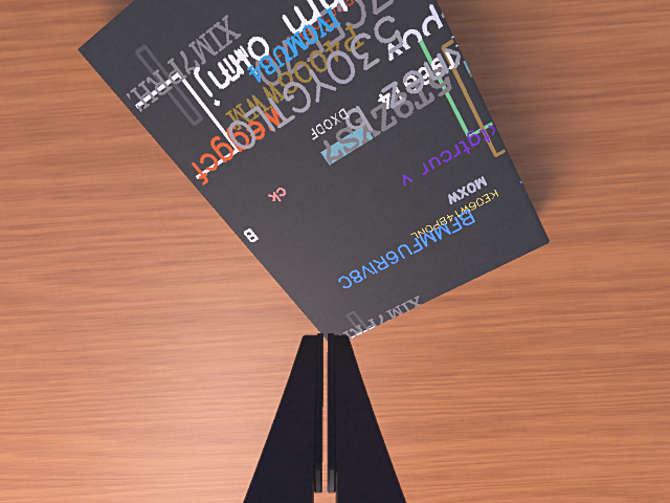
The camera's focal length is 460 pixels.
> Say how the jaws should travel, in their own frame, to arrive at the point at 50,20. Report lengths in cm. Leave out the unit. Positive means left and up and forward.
13.1, 5.1, 17.0
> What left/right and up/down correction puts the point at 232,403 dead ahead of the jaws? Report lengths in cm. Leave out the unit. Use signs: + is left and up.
7.4, -21.4
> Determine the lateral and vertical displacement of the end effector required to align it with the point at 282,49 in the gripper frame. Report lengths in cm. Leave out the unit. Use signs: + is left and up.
1.9, 4.1
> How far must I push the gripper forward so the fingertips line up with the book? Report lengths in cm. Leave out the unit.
14.2
